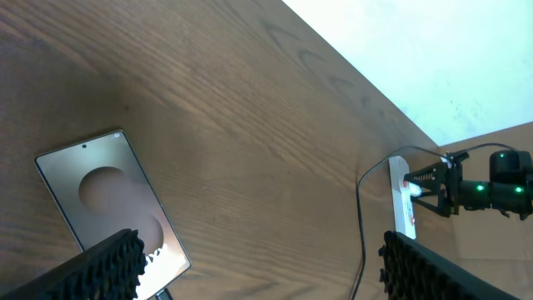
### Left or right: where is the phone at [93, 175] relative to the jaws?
left

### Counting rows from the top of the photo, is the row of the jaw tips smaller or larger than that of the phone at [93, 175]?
larger

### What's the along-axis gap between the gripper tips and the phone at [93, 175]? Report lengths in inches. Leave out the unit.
6

